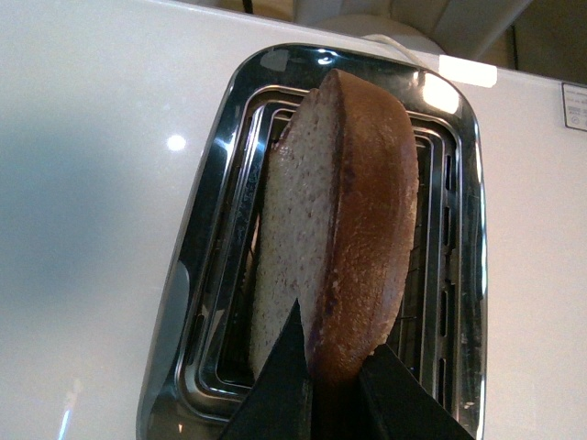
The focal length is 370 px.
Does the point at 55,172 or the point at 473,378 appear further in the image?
the point at 55,172

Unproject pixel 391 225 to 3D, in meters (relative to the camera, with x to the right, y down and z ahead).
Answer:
(0.019, 0.000, 0.072)

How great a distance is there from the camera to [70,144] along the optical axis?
39.1cm

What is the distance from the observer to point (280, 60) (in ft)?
0.692

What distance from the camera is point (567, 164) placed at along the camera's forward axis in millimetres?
447

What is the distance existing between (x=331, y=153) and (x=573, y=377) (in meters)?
0.427

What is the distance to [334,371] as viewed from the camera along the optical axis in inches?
2.76

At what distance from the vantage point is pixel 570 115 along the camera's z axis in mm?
471

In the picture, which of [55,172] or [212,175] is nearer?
[212,175]

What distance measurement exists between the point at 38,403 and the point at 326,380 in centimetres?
34.7

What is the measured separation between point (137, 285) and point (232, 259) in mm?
214

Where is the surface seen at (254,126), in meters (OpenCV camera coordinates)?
(-0.022, -0.053, 0.200)

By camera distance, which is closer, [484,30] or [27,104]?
[27,104]

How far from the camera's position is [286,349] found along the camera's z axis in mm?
75

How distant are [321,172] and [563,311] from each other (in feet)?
1.392

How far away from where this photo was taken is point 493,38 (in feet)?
2.571

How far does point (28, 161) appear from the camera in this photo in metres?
0.380
